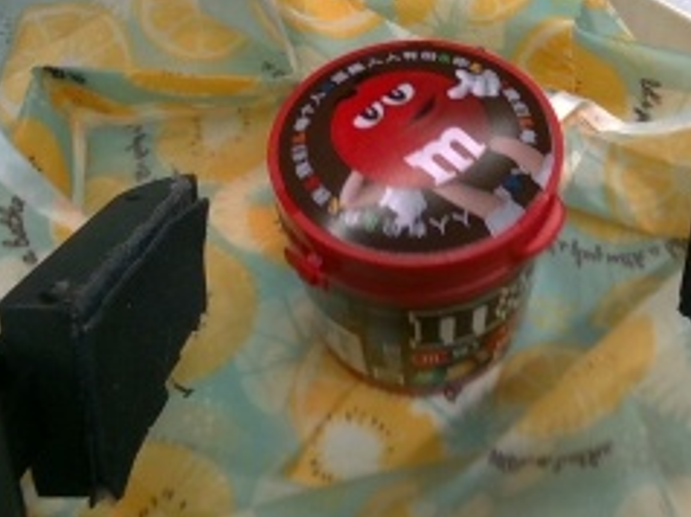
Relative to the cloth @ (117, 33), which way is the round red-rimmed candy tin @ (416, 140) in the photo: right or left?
right
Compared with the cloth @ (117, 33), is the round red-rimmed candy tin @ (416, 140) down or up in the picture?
down
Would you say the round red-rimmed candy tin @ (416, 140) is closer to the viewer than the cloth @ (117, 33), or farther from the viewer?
closer
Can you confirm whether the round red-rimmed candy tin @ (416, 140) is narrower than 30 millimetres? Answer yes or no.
no
